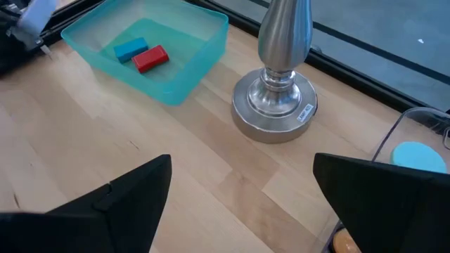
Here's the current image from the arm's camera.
| approach-axis distance from the gripper tips to the light-blue plug block at column 413, row 155 | 9.7 cm |
| fingertip approach distance the blue block at column 127, row 50 | 37.1 cm |
| move to the red plug block at column 153, row 57 in tool frame | 14.4 cm to the left, 2.5 cm up and 35.2 cm forward |
| side shift to align with the blue block at column 127, row 50 | 19.9 cm to the left |
| Cam-frame TCP up/down to face the blue block at column 127, row 50 | up |
